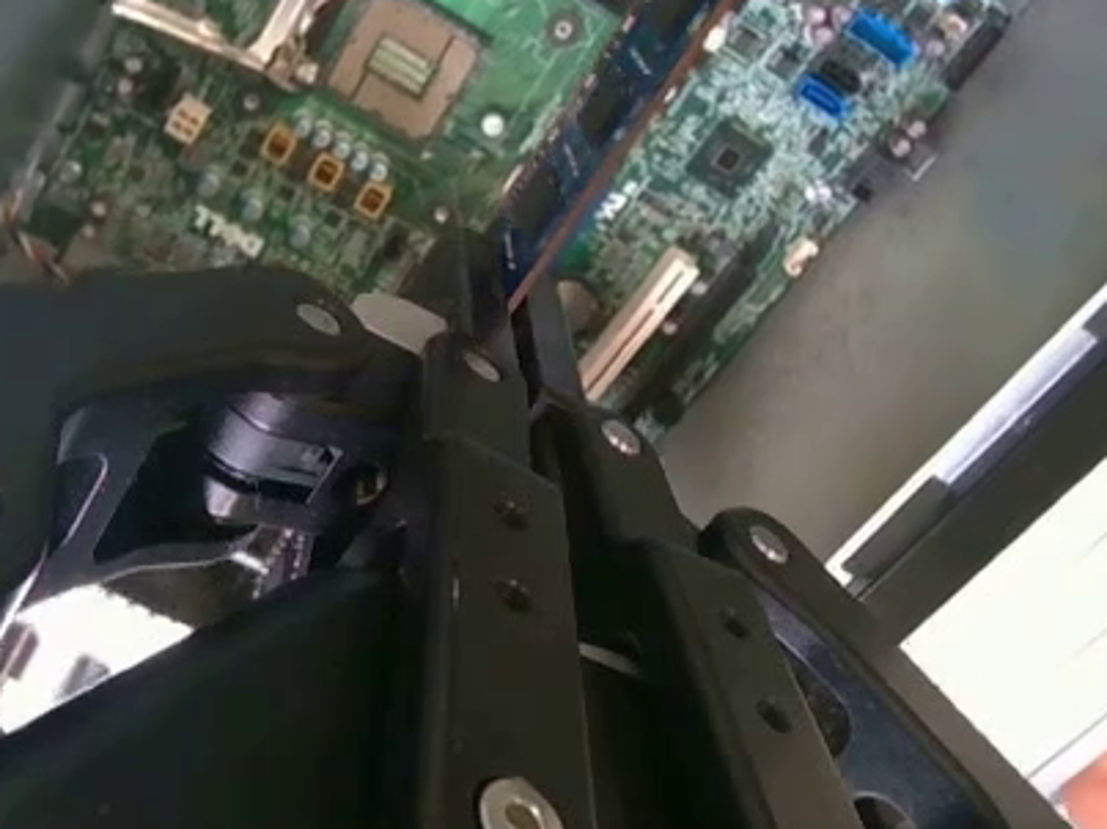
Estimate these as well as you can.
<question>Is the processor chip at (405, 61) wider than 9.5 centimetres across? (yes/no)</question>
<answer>No</answer>
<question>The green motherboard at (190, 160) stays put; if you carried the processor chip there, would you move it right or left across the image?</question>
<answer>left</answer>
